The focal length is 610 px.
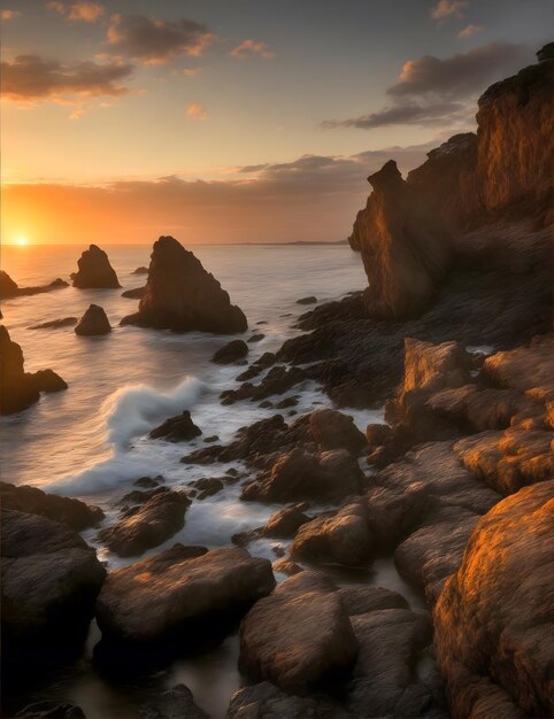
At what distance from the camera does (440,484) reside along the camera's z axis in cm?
1658

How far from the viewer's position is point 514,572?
8.42m

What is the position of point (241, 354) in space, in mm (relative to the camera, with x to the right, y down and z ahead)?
(-2493, -368, 43594)

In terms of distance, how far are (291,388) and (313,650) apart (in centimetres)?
2228

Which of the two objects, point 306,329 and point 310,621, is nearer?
point 310,621

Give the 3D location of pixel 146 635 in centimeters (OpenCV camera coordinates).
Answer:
(-255, 541, 1199)

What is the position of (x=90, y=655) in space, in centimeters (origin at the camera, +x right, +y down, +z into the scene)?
(-381, 603, 1249)

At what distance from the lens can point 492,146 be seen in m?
37.2

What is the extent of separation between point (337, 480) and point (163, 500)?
5.55 m

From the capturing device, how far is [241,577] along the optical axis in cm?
1284

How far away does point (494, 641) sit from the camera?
8227mm

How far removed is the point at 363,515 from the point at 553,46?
1315 inches

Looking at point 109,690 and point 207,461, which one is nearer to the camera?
point 109,690

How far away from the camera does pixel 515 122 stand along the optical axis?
34.9 meters

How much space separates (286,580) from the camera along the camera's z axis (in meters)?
13.2

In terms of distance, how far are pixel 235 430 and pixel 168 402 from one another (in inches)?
306

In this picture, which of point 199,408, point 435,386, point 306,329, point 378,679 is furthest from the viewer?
point 306,329

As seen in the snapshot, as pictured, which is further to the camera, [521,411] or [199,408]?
[199,408]

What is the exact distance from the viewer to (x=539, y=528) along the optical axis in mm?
8898

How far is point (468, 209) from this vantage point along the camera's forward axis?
1608 inches

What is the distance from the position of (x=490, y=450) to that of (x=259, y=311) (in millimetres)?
46946

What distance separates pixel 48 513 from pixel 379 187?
87.1ft

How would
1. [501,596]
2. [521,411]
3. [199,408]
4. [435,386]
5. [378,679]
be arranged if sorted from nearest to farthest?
[501,596]
[378,679]
[521,411]
[435,386]
[199,408]
